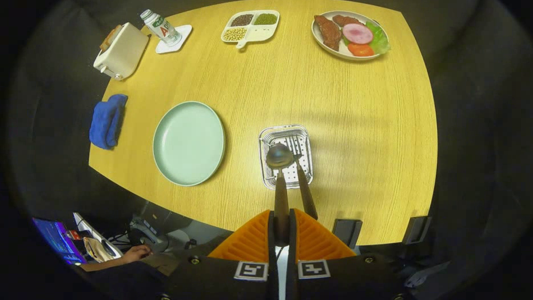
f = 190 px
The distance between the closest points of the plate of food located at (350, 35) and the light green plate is 30 cm.
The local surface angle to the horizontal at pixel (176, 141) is 4°.
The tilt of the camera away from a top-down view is 15°.
